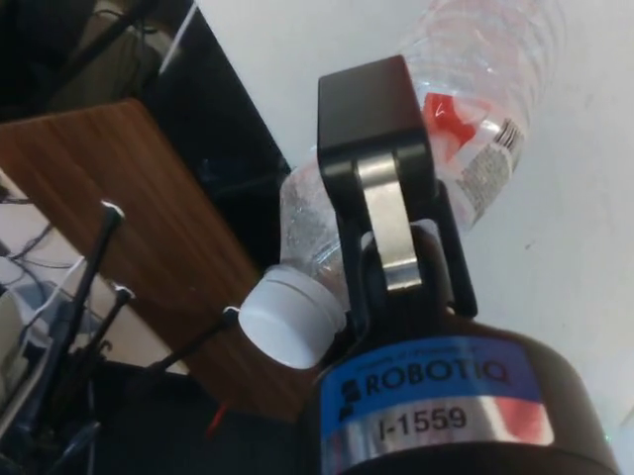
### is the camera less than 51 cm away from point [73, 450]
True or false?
False.

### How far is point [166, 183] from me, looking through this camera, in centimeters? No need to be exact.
82 cm.

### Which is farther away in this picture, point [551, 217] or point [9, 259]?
Point [9, 259].

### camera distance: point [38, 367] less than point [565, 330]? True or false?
False.

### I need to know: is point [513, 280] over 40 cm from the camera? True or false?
True.

